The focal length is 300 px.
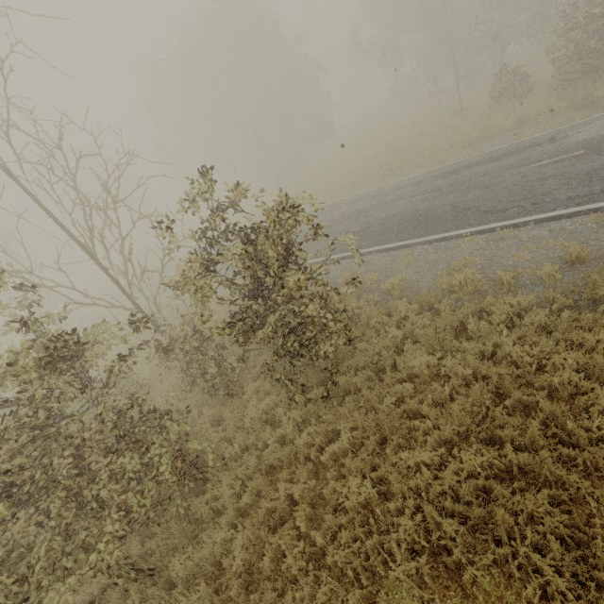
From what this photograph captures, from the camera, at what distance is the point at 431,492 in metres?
4.78

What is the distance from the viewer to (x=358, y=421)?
623cm

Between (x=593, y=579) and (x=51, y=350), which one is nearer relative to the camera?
(x=593, y=579)

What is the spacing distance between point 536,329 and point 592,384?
1.75 metres

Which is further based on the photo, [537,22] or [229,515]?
[537,22]

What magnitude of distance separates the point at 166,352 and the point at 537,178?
42.9ft

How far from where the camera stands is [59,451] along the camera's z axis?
4.91 m

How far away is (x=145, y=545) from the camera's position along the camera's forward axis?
6562 millimetres

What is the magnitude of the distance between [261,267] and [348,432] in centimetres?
382

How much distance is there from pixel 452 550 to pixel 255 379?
6382 millimetres

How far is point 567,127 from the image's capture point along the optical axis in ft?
40.5

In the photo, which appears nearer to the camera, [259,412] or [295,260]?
[295,260]

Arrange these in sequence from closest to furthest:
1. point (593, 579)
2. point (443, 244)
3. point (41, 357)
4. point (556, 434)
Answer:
point (593, 579)
point (41, 357)
point (556, 434)
point (443, 244)

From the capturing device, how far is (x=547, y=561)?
3.68 meters

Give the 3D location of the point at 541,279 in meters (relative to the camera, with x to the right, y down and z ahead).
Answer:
(5.75, -0.53, 7.26)

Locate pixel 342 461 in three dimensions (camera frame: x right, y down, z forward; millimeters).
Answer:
(810, 3230, 6098)

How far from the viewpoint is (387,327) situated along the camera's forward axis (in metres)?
7.86

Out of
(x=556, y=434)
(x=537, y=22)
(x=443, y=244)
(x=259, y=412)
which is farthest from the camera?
(x=537, y=22)

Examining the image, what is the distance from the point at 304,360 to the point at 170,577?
528 cm

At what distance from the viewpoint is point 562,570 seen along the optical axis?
11.9 feet

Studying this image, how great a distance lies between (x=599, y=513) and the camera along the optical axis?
153 inches
